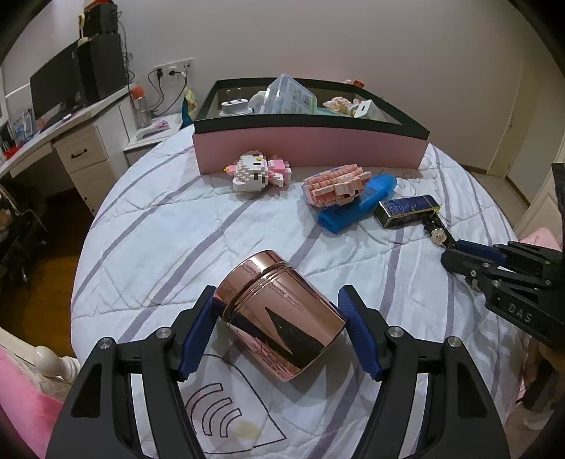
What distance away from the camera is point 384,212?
0.170 metres

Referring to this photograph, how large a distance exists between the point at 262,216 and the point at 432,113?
201.5 cm

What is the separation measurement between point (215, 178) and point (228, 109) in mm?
77

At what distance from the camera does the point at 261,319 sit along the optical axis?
0.273 ft

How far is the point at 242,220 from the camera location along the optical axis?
16.8 cm

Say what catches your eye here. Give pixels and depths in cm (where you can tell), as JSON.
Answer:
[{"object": "blue case", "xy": [357, 205], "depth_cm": 17.0}, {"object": "monitor", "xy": [53, 88]}, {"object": "rose-gold metal canister", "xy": [283, 318], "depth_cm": 8.2}, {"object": "white-and-pink brick cat", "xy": [260, 171], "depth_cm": 17.6}]

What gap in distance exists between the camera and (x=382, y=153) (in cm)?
22.2

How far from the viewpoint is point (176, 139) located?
10.53 inches

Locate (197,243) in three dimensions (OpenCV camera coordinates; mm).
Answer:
(-58, 8, 152)

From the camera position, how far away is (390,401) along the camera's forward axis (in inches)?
1.61

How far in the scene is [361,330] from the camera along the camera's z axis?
0.259 feet

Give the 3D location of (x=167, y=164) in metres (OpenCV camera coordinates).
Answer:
(-0.128, -0.080, 0.222)

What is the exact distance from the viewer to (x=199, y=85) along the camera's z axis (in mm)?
1002

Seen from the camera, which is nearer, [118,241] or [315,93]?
[118,241]

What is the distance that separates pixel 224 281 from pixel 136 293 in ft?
0.250

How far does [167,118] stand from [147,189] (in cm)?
117.4

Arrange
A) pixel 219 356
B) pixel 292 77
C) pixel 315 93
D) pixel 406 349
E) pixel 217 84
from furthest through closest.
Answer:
pixel 292 77 > pixel 315 93 > pixel 217 84 > pixel 219 356 > pixel 406 349

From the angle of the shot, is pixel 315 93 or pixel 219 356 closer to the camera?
pixel 219 356
